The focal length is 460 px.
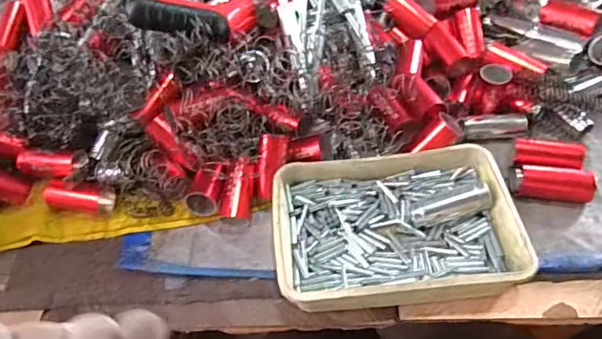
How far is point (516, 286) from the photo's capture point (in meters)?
0.385

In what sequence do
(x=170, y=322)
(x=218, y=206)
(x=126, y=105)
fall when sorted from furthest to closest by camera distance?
1. (x=126, y=105)
2. (x=218, y=206)
3. (x=170, y=322)

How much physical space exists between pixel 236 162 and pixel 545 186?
0.966ft

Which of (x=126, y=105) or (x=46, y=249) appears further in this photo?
(x=126, y=105)

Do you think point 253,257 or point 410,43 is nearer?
point 253,257

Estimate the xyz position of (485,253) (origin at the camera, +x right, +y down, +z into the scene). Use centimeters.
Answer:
(15.8, 7.2, 39.3)

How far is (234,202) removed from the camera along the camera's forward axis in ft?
1.429

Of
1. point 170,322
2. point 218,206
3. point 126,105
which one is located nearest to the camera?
point 170,322

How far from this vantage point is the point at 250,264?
1.342ft

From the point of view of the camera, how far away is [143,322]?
6.76 inches

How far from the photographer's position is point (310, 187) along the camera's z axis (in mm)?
441

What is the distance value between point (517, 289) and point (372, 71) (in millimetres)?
262

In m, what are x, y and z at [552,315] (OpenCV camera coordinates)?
(0.203, 0.118, 0.373)

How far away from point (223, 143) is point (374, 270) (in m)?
0.179

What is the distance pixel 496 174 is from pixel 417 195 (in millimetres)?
72

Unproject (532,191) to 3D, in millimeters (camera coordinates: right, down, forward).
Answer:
(222, 21, 442)

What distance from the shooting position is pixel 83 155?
48.3 cm

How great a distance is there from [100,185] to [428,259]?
1.087ft

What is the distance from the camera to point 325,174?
17.53 inches

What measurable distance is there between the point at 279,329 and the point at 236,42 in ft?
0.912

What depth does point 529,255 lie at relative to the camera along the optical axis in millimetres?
357

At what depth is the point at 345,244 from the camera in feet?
1.346

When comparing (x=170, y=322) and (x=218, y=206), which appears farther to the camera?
(x=218, y=206)
